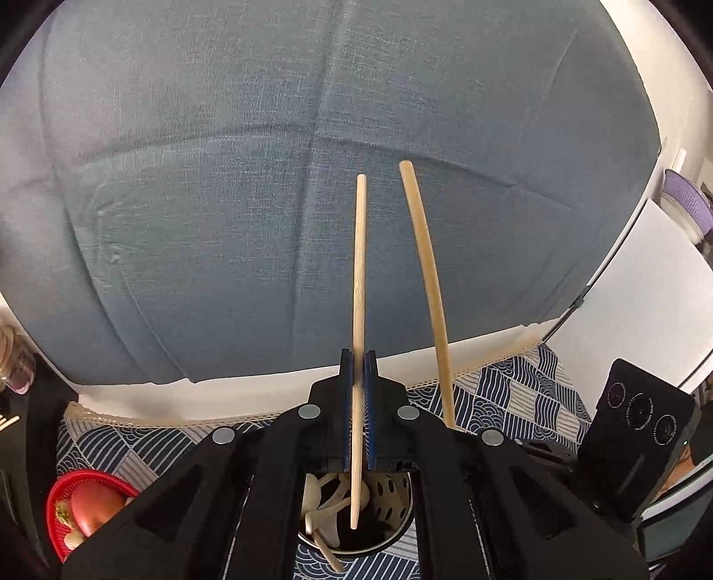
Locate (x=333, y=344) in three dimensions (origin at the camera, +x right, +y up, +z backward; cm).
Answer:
(-2.7, -6.9, -34.1)

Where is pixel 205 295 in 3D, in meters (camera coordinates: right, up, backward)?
(-0.131, -0.005, -0.215)

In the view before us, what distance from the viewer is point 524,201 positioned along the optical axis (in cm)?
25.4

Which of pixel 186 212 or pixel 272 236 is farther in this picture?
pixel 272 236

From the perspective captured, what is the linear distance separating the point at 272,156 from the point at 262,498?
0.558 feet

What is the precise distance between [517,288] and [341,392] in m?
0.42

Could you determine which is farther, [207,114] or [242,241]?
[242,241]

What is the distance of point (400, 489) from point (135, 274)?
27.2 cm

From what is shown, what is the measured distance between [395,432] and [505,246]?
0.30 m

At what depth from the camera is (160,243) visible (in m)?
0.16

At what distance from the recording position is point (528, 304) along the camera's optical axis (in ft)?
1.57

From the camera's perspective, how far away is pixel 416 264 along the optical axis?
0.891ft

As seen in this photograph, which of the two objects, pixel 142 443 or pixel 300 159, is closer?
pixel 300 159

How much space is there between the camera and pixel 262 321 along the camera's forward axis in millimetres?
263

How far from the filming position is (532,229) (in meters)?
0.30

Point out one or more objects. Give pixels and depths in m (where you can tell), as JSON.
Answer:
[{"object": "metal utensil cup", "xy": [392, 531]}, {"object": "pale spoons", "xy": [311, 493], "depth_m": 0.154}, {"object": "blue patterned cloth", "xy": [526, 402], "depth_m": 0.424}, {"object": "grey backdrop", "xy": [268, 179], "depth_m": 0.161}]

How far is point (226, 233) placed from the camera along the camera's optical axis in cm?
17.9

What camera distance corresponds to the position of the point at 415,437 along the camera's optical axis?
2.66 inches
